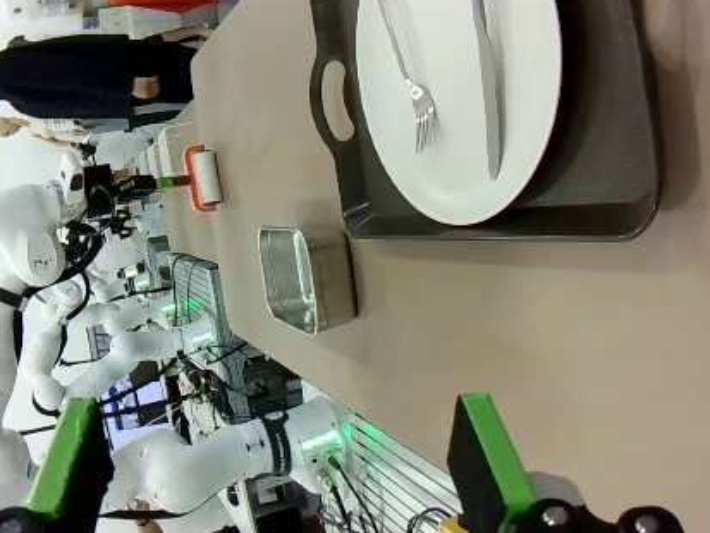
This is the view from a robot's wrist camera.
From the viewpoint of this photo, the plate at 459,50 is 17.6 in away.
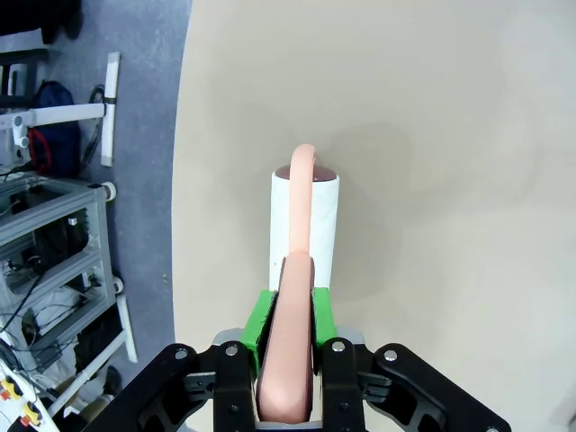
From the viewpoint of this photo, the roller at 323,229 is 7.7 in away.
